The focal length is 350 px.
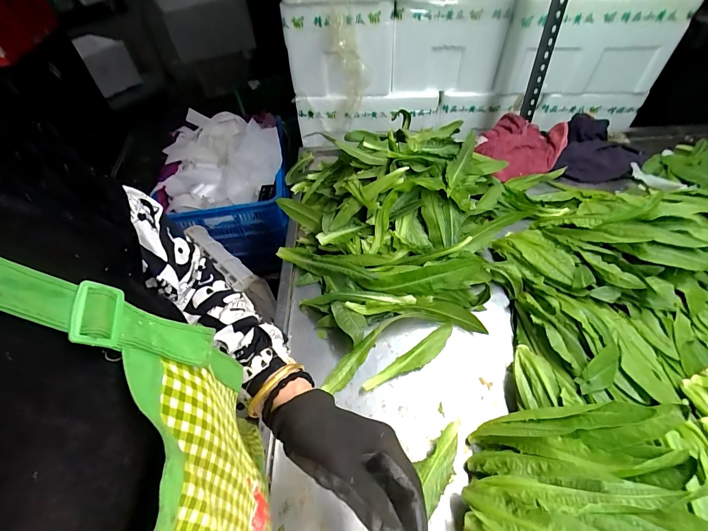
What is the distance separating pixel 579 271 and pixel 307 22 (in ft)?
2.674

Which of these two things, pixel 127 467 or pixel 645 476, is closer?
pixel 127 467

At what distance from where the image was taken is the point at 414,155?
23.57 inches

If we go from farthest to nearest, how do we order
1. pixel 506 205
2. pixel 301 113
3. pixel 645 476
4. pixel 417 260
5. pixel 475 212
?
1. pixel 301 113
2. pixel 506 205
3. pixel 475 212
4. pixel 417 260
5. pixel 645 476

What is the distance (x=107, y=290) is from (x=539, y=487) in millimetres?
405

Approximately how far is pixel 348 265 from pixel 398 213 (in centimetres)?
12.6

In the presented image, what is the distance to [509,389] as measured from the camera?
488 millimetres

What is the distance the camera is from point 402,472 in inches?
10.75

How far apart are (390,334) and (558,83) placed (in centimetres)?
88.6

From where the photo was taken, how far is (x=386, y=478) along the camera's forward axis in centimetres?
28.2

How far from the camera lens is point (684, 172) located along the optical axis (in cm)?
71.2

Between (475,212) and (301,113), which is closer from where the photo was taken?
(475,212)

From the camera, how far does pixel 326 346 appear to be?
0.544m

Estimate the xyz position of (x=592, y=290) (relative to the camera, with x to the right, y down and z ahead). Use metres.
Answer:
(0.340, 0.036, 0.505)

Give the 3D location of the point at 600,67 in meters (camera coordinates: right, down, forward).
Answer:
(0.650, -0.523, 0.933)

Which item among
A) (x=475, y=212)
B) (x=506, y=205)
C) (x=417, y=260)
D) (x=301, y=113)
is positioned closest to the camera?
(x=417, y=260)

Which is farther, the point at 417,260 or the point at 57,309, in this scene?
the point at 417,260

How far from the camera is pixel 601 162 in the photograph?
76.2cm

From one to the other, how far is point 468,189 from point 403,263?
0.595 feet

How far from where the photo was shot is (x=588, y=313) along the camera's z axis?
490 millimetres

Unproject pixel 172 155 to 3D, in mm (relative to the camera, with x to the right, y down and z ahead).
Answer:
(-652, -393, 1268)

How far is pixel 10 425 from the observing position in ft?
0.440

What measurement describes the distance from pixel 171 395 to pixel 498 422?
383 mm
